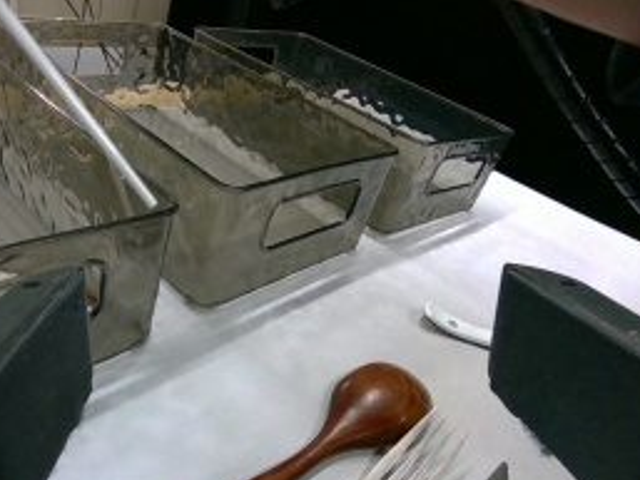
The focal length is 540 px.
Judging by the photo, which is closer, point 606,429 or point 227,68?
point 606,429

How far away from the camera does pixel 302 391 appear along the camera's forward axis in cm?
25.7

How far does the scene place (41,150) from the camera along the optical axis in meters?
0.275

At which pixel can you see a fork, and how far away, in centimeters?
[394,478], 22.9 centimeters

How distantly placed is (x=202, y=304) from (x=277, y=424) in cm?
7.9

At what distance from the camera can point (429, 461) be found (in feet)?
0.804

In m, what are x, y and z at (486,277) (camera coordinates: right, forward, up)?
(0.120, 0.415, -0.028)

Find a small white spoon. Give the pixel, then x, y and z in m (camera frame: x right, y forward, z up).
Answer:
[456, 324], at (0.081, 0.339, -0.052)

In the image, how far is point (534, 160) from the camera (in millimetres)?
867

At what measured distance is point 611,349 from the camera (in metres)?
0.080

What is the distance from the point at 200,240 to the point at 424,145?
7.12 inches

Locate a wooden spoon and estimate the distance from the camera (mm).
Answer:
[367, 409], 243 mm

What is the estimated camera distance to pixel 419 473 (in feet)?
0.779

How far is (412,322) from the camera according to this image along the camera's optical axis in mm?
335

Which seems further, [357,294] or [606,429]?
[357,294]

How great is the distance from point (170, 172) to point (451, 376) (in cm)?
18.5

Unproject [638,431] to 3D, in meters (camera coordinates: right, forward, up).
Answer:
(0.041, 0.076, -0.025)

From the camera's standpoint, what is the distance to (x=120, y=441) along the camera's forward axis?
20.1 centimetres

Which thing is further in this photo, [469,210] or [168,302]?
[469,210]

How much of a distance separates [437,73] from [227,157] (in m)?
0.566
